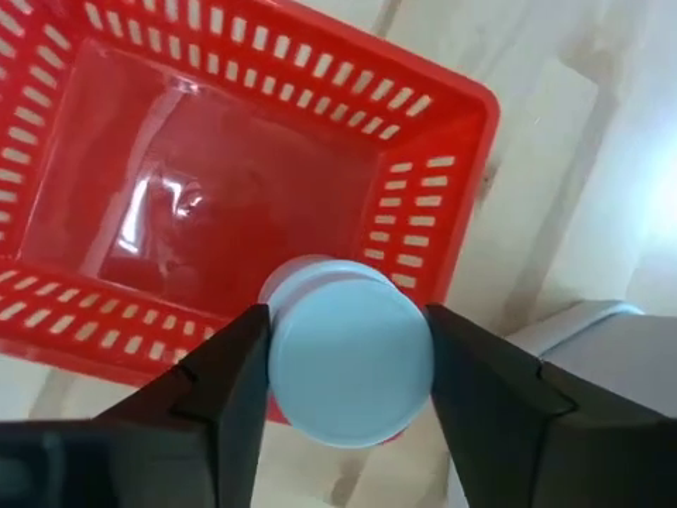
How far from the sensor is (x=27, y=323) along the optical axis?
0.12m

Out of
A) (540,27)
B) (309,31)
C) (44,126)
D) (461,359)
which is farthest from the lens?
(540,27)

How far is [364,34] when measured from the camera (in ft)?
0.41

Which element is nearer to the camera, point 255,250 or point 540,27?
point 255,250

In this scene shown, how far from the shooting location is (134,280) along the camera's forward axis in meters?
0.17

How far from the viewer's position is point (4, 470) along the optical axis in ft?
0.11

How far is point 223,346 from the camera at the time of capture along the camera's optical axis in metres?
0.08

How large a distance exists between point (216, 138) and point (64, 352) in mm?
93

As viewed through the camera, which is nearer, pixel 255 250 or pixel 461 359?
pixel 461 359

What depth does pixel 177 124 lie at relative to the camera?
0.17 m

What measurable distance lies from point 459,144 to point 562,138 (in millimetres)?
97

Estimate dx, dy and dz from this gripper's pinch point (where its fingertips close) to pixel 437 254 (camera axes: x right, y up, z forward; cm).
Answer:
(2.4, 1.8, 2.9)

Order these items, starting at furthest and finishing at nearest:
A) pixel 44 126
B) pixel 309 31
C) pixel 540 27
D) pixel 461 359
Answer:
pixel 540 27 > pixel 44 126 > pixel 309 31 > pixel 461 359

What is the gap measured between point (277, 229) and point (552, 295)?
0.420 feet

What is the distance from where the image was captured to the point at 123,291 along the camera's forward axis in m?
0.16

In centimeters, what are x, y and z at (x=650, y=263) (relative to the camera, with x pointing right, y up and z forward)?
(14.9, -0.4, 22.6)

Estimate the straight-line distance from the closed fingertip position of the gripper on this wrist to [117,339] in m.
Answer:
0.07

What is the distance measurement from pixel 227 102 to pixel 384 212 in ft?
0.23

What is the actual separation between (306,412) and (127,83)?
0.14 m

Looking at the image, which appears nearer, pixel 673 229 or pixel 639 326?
pixel 639 326

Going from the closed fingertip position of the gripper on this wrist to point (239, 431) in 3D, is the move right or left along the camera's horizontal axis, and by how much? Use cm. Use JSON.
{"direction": "left", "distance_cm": 2.1}

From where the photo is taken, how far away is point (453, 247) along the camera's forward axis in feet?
0.44

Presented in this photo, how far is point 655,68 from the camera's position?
223 millimetres

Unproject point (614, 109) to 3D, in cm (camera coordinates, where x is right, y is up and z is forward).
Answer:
(12.7, 6.7, 21.8)

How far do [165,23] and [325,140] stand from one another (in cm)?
6.9

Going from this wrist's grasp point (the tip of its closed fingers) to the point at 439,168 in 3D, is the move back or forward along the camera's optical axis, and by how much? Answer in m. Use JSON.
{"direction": "forward", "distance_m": 0.038}

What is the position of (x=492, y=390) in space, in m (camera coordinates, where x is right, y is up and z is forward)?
(0.025, -0.022, 0.076)
